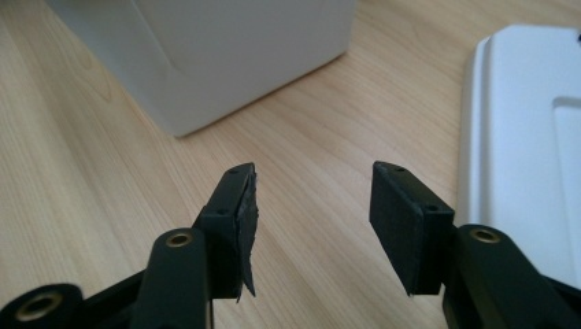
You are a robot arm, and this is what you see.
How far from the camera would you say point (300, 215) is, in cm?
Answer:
about 18 centimeters
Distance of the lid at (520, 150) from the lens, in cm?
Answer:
about 16 centimeters
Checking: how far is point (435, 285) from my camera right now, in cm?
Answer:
about 7 centimeters
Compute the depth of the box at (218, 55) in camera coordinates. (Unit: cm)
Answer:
about 17 centimeters
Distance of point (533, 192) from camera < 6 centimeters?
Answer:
no
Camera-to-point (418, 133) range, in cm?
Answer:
about 20 centimeters
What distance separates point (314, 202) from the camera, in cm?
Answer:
about 18 centimeters
